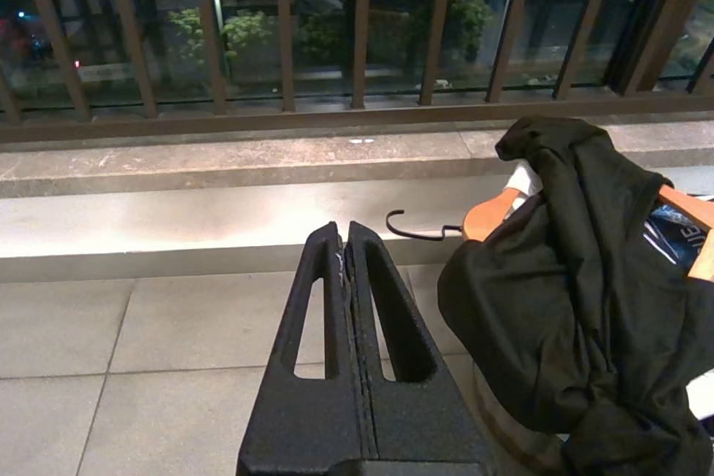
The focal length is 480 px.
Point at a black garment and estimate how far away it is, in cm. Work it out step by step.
Position in the image: (589, 329)
Opposite edges: (490, 384), (693, 279)
Size in pixels = √((693 - 490)² + (384 - 279)²) = 229 px
Actual size ≈ 24.1 cm
Depth = focal length × actual size / size in pixels = 480 × 24.1 / 229 = 50.5 cm
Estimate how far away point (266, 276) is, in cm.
101.0
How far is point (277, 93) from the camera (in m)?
0.89
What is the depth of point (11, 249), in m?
0.97
